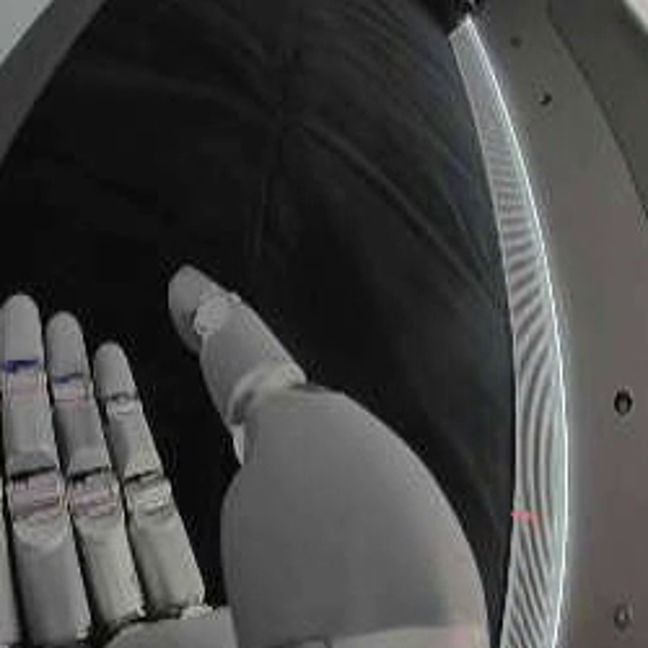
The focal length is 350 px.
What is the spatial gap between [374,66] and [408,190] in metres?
0.583

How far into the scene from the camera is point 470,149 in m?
1.960

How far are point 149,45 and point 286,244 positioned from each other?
57.7 cm

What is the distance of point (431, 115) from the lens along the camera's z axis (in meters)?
1.738

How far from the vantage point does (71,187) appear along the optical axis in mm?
536

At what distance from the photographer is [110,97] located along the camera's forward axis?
2.130 feet

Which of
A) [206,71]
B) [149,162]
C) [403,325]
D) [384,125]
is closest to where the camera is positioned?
[149,162]

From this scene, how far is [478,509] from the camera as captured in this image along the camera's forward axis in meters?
1.101

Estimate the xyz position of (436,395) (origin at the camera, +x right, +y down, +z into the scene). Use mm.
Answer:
(359, 164, 1084)

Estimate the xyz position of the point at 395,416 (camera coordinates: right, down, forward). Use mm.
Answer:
(197, 190, 935)

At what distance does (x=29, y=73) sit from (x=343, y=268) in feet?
2.622

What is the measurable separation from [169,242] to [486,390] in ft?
3.869

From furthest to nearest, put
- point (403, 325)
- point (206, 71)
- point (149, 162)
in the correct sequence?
1. point (403, 325)
2. point (206, 71)
3. point (149, 162)

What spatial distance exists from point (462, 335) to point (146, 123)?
1139 millimetres

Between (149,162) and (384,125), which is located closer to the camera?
(149,162)

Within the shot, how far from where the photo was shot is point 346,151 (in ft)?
3.715

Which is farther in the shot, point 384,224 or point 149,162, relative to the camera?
point 384,224

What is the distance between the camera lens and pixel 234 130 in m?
0.849

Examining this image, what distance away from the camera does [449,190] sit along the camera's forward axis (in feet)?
5.135

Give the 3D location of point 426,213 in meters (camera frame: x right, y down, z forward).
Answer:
(0.401, -0.340, 1.347)

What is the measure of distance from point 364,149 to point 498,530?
3.864 ft

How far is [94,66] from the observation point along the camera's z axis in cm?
64.8

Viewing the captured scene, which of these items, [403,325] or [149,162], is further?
[403,325]
